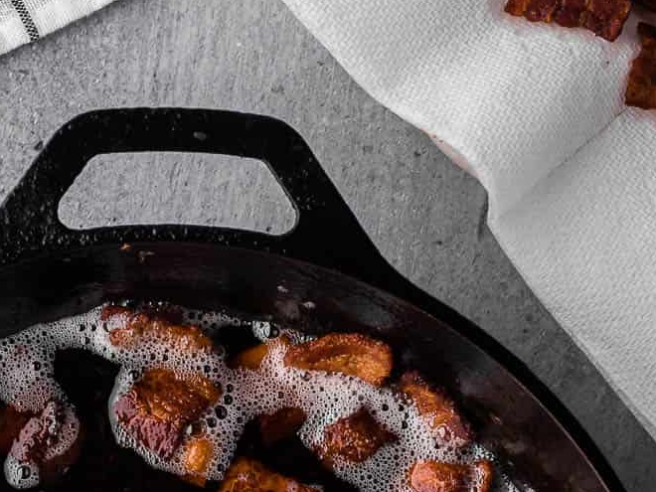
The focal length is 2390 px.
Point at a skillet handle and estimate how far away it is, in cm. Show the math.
Position in the image: (179, 135)
Opposite edges: (15, 189), (340, 196)
Size in pixels = √((340 − 15)² + (196 − 189)²) = 325 px
Physical size ≈ 9.0 cm
Distance from the camera = focal length × physical size ÷ size in pixels = 2390 × 9.0 ÷ 325 = 66.2 cm
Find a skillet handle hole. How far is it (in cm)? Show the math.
Position in the image: (177, 192)
Opposite edges: (69, 190), (290, 199)
Size in pixels = √((290 − 69)² + (199 − 190)²) = 221 px
Physical size ≈ 6.8 cm
Distance from the camera = focal length × physical size ÷ size in pixels = 2390 × 6.8 ÷ 221 = 73.5 cm
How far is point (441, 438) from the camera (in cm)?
71.4
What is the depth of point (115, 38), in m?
0.735
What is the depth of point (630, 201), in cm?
68.2
